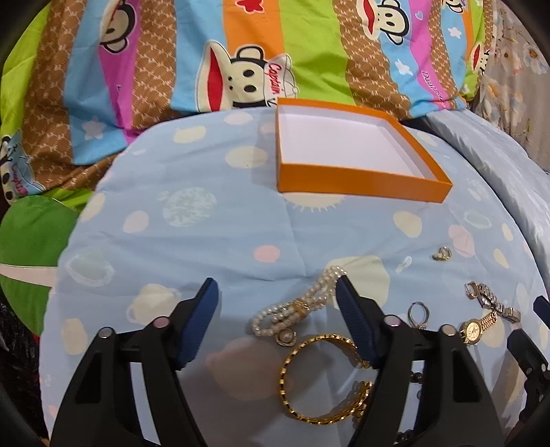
Q: Of the spot at (109, 186) and the spot at (427, 77), which is a longer way from the camera?
A: the spot at (427, 77)
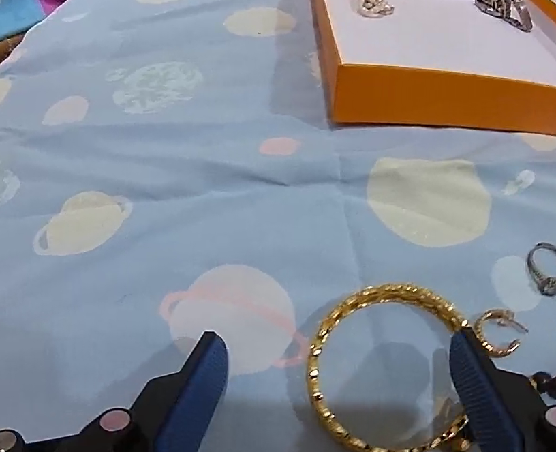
Q: Of the spot at (456, 348) and the spot at (348, 273), which is a longer way from the camera?
A: the spot at (348, 273)
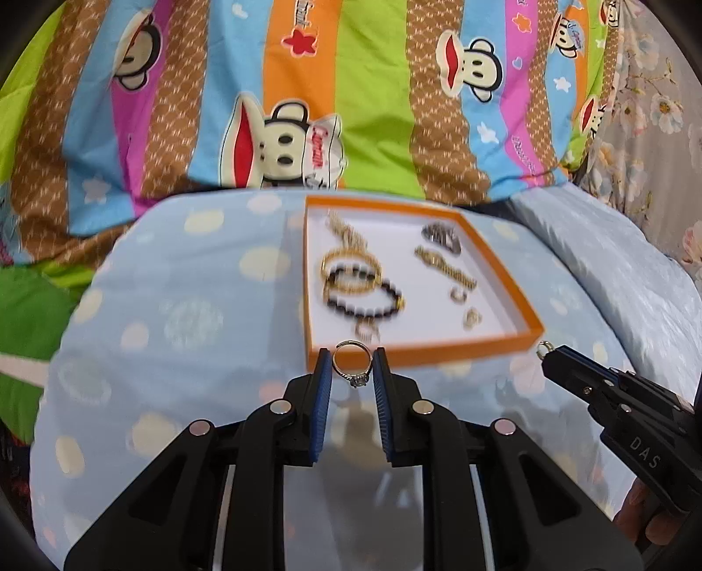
Q: Of the spot at (173, 218) and the spot at (513, 140), which is a longer way from the camera?
A: the spot at (513, 140)
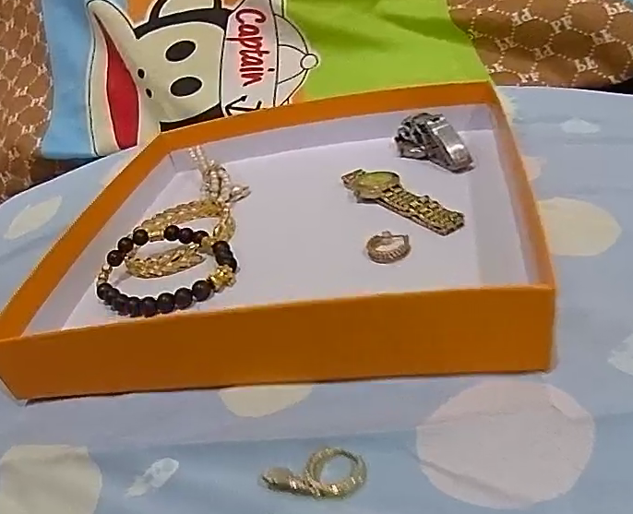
Q: Of the spot at (591, 416) and the spot at (184, 18), which is a longer way from the camera?
A: the spot at (184, 18)
